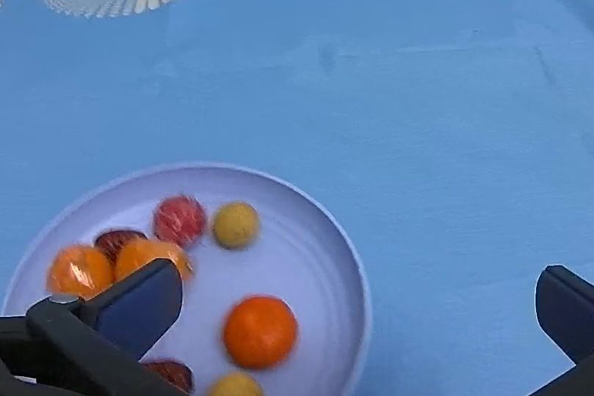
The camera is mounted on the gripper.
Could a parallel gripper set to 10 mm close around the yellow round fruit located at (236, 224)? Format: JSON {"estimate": false}
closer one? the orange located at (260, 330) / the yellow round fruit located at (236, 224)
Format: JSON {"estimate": "orange"}
